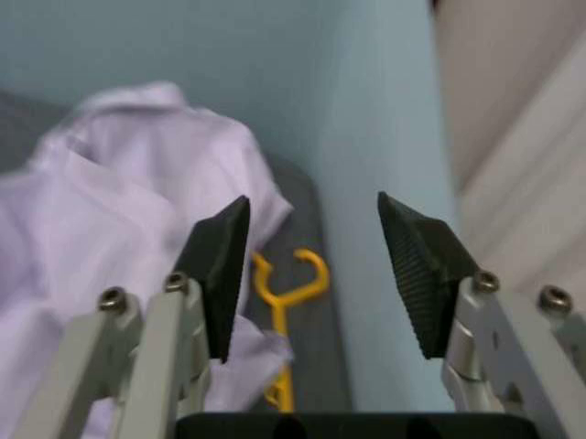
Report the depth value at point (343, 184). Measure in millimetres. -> 465 mm.
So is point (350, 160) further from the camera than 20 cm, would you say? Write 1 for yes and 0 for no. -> 1
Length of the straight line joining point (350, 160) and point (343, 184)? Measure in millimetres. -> About 32 mm.
